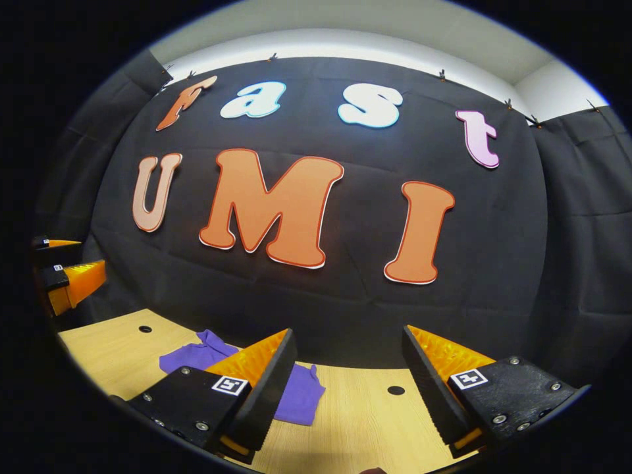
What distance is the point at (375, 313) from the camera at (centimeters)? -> About 33.1 cm.
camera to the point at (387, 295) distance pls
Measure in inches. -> About 12.7 in.
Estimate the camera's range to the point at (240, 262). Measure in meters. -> About 0.326 m.
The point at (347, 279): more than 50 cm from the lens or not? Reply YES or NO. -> NO.
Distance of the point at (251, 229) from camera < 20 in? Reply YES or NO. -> YES.
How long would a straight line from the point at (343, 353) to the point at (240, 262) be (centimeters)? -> About 27.5 cm.
